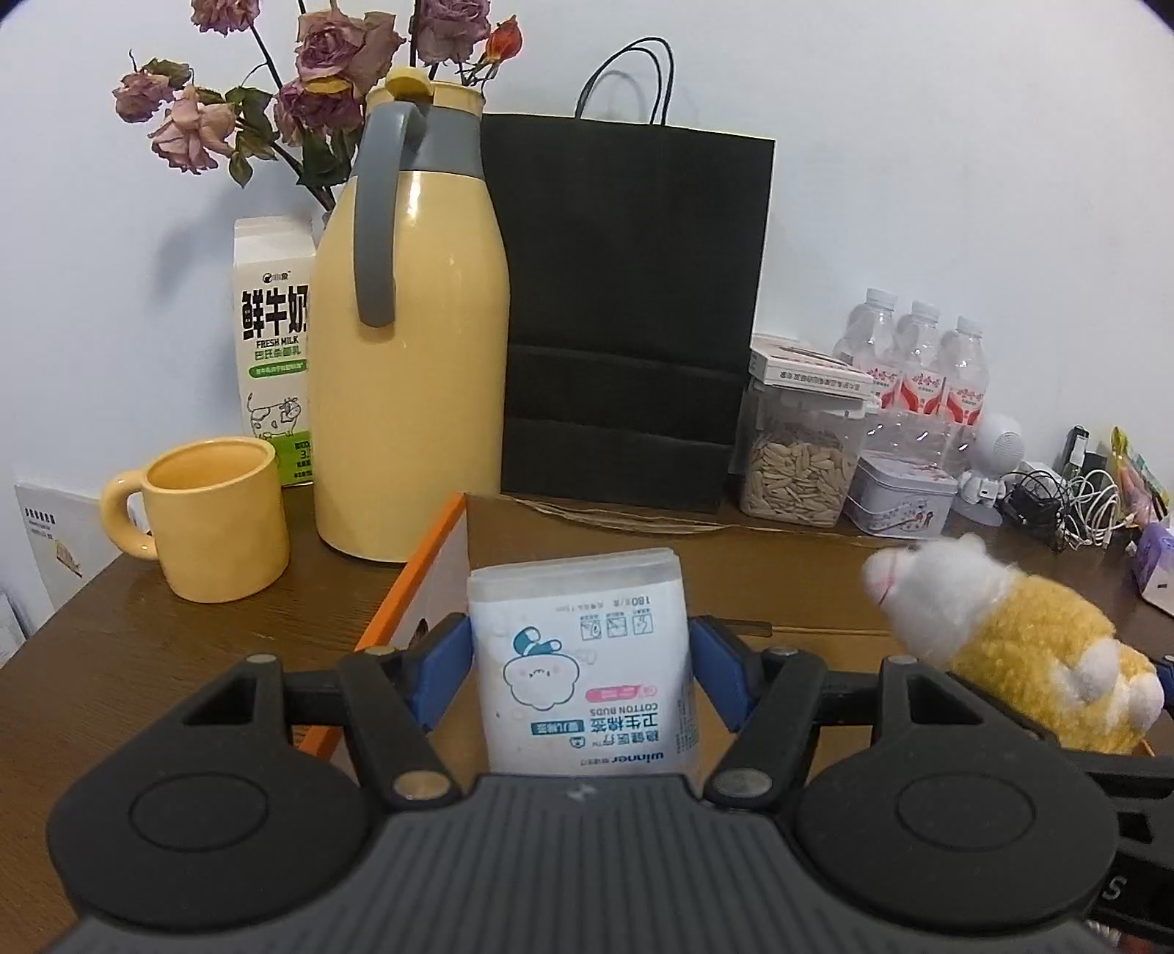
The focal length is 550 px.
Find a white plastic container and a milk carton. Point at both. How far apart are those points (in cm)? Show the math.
White plastic container: at (580, 643), depth: about 12.8 cm
Milk carton: at (271, 249), depth: about 35.5 cm
Difference across the image: about 33.7 cm
Depth difference = 35.5 - 12.8 = 22.7 cm
Distance = sqrt(difference across the image^2 + depth difference^2) = sqrt(33.7^2 + 22.7^2) = 40.6 cm
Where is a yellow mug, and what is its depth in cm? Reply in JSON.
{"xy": [218, 541], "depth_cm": 26.6}
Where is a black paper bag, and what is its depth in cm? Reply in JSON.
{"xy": [633, 233], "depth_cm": 40.0}
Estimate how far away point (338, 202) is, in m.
0.29
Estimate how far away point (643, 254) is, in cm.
40.6
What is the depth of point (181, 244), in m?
0.49
